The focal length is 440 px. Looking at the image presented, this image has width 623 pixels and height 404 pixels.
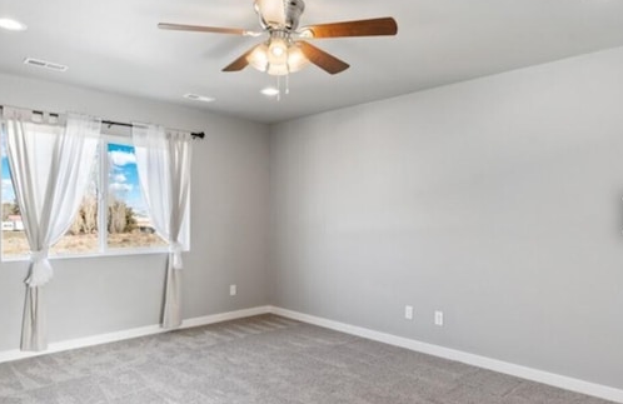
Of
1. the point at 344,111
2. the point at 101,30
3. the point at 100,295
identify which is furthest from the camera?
the point at 344,111

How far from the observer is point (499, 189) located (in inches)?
158

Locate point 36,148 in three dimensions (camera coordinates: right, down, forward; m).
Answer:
(-2.62, -0.51, 4.11)

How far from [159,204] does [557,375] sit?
165 inches

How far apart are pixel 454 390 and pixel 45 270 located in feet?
12.3

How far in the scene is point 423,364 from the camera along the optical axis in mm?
4053

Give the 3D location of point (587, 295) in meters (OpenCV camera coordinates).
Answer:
(2.15, 0.74, 3.52)

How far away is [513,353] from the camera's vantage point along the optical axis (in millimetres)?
3866

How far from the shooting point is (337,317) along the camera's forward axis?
17.3ft

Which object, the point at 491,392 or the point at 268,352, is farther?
the point at 268,352

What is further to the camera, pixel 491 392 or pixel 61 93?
pixel 61 93

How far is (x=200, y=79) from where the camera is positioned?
4.15 meters

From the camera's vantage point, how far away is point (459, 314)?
4.23m

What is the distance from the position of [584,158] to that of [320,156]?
2.83m

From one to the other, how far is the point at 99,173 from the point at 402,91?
328cm

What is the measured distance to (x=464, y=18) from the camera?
2947 mm

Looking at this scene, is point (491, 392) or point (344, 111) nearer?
point (491, 392)

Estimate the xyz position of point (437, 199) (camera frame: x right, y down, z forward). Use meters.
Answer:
(1.24, -0.02, 4.45)

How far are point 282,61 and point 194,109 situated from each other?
278 centimetres

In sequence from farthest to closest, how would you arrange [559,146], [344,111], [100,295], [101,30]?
[344,111] → [100,295] → [559,146] → [101,30]

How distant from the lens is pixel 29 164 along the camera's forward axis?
401 centimetres

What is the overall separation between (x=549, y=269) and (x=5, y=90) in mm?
5038

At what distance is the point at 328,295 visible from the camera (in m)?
5.40
